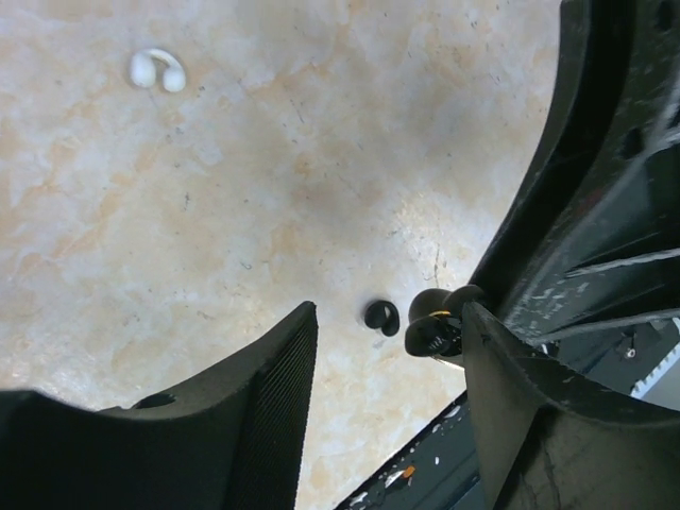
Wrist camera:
Q1. For the spot at pixel (140, 456) and the spot at pixel (265, 168), which is farther from the camera?
a. the spot at pixel (140, 456)
b. the spot at pixel (265, 168)
A1. b. the spot at pixel (265, 168)

Q2. In this photo, does the spot at pixel (292, 421) lie less than 0.07 m from the point the shot was taken from?
a. Yes
b. No
A2. b. No

Q3. Measure the spot at pixel (265, 168) to the spot at pixel (644, 343), straight line.
a. 0.36 m
b. 0.18 m
A3. a. 0.36 m

Q4. Estimate how far from the lens the spot at pixel (172, 350) is.
a. 0.03 m
b. 0.06 m
c. 0.14 m
d. 0.29 m
A4. d. 0.29 m

Q5. Looking at this photo, what's the depth of the spot at pixel (634, 119)?
a. 0.12 m
b. 0.06 m
A5. a. 0.12 m

Q6. Given the spot at pixel (644, 343) and the spot at pixel (83, 288), return the one closer to the camera.
a. the spot at pixel (83, 288)
b. the spot at pixel (644, 343)
A6. a. the spot at pixel (83, 288)

